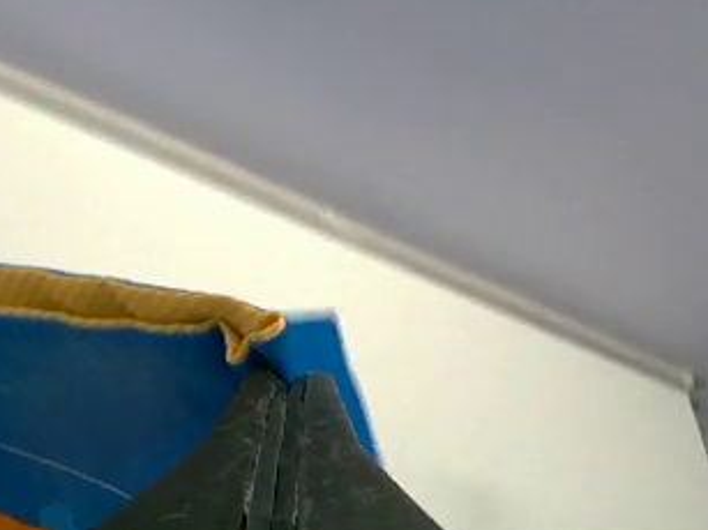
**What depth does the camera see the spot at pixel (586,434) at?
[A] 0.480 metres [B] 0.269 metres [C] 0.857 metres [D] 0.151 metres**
C

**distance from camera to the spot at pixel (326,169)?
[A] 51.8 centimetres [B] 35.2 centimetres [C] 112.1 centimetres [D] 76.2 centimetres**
D

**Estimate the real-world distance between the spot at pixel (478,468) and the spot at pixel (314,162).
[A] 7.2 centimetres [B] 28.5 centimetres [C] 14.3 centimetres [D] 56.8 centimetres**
B

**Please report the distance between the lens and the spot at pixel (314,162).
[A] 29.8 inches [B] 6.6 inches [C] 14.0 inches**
A

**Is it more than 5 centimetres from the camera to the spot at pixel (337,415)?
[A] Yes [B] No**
A

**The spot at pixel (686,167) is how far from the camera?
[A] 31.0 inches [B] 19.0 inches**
A

